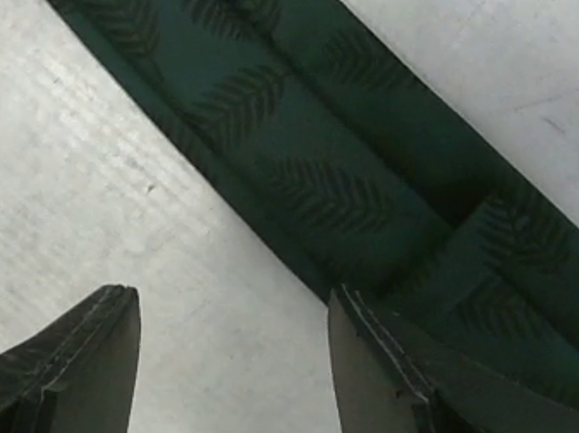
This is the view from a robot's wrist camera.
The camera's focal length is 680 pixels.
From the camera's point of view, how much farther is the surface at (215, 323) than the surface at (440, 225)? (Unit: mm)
27 mm.
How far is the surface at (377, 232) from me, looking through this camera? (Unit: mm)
184 mm.
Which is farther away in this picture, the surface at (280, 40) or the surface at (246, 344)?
The surface at (246, 344).
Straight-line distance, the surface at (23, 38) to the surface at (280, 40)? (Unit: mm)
76 mm.
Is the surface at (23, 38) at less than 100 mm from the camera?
No.
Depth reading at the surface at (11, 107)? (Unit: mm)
197 mm.
